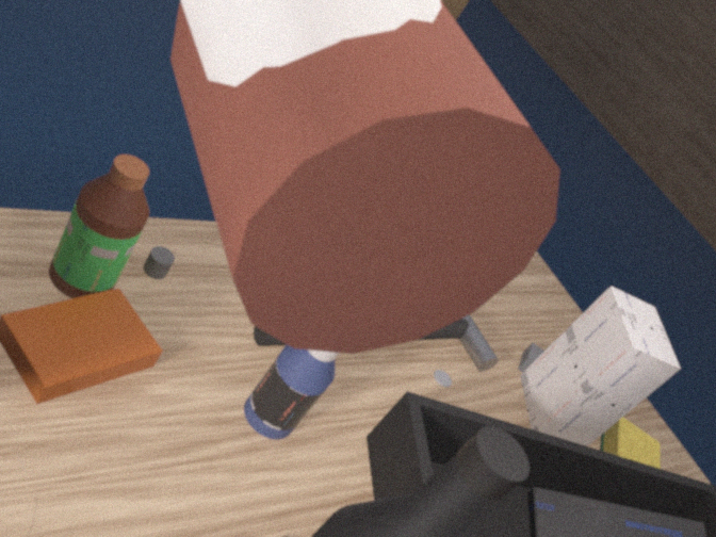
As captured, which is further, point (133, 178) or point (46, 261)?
point (46, 261)

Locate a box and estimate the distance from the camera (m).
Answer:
(598,369), 0.869 m

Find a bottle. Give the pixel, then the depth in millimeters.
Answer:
[101, 230], 669 millimeters

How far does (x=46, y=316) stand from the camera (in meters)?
0.657

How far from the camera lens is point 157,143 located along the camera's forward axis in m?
2.331

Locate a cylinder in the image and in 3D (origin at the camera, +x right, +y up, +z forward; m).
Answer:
(159,262), at (-0.192, 0.006, 0.775)

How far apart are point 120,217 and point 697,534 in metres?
0.562

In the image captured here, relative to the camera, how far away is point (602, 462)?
0.834 m

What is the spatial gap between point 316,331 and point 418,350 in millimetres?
667

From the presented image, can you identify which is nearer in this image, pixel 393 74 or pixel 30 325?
pixel 393 74

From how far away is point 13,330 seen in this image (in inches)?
24.85

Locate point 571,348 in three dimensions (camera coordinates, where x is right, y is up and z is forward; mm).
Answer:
(240, -91, 925)

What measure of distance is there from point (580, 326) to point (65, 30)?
211.7 cm

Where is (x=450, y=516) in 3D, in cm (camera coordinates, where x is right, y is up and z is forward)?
(4.5, -12.1, 39.7)

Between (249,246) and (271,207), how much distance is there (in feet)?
0.051

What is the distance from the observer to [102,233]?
0.671 m

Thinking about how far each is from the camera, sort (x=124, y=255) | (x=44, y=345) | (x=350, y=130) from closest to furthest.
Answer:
(x=350, y=130) < (x=44, y=345) < (x=124, y=255)

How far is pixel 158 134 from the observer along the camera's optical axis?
2363mm

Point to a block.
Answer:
[530, 356]

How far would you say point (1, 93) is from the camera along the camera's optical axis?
6.982ft

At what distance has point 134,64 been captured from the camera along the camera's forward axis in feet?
8.421
